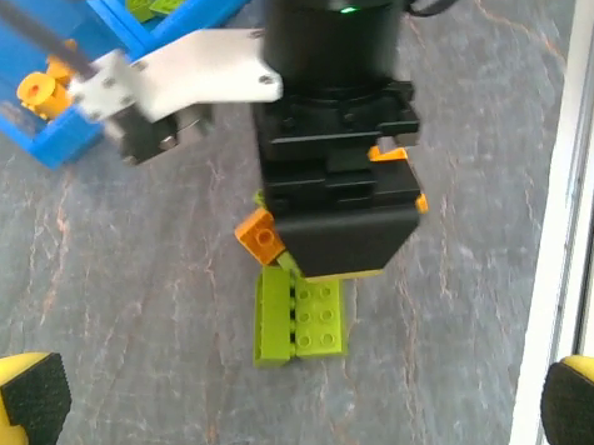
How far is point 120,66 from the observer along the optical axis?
0.181m

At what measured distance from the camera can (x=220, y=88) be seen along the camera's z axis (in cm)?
18.8

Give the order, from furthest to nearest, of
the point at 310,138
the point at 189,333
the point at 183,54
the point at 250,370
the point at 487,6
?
the point at 487,6, the point at 189,333, the point at 250,370, the point at 183,54, the point at 310,138

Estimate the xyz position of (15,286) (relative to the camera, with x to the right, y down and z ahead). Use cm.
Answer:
(-27.0, 6.1, 47.3)

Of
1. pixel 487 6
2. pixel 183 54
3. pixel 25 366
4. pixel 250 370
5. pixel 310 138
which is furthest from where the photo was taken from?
pixel 487 6

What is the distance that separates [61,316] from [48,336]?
2.0cm

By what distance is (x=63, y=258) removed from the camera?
468mm

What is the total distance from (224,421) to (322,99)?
0.834 ft

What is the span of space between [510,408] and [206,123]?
0.794 feet

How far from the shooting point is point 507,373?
30.4 cm

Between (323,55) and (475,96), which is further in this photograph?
(475,96)

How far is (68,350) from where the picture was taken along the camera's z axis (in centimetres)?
42.0

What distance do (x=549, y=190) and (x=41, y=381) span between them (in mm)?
340

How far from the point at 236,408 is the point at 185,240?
0.485ft

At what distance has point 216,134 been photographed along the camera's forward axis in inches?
18.45

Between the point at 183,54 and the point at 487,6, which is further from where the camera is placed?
the point at 487,6

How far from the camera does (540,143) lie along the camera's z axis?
1.169 feet

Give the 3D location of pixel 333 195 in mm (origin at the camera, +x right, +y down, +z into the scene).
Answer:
(14, -11, 192)

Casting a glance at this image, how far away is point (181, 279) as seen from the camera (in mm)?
412

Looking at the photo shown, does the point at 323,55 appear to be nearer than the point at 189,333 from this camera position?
Yes

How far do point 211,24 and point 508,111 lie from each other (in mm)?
314

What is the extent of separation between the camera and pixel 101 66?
6.95 inches

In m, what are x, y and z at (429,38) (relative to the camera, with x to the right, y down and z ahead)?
(0.119, -0.166, 0.431)
